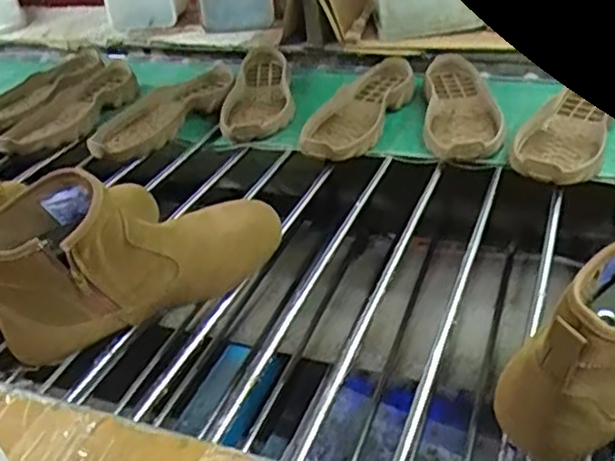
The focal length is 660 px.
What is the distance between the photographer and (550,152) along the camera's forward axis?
804 mm

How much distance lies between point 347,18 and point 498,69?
275 mm

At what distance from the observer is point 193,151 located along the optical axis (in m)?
0.931

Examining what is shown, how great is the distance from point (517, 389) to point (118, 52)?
3.732ft

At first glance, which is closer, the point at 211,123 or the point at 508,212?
the point at 211,123

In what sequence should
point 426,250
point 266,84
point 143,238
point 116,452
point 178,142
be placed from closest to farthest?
point 116,452
point 143,238
point 178,142
point 266,84
point 426,250

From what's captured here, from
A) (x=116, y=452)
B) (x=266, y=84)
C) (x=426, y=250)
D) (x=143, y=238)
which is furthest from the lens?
(x=426, y=250)

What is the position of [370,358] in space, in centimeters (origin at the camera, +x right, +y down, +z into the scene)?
(10.1, 20.7, 105.6)

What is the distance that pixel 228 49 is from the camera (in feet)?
4.084

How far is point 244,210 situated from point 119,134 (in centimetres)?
39.3

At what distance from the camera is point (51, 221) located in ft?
1.875

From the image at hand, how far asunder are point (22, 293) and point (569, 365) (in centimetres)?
41.0

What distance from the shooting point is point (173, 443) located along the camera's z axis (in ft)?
1.511

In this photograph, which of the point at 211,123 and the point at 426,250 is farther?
the point at 426,250

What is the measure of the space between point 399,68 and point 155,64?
497mm

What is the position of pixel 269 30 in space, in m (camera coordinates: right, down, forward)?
(-0.073, -0.386, 1.266)

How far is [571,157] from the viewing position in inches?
31.31

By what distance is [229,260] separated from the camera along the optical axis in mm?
627

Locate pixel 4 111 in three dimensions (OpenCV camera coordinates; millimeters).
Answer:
(-468, -184, 1014)

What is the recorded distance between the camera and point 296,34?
118.2 centimetres

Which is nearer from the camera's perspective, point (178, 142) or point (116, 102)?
point (178, 142)

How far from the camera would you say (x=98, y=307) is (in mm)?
566

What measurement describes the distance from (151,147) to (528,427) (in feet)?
2.182
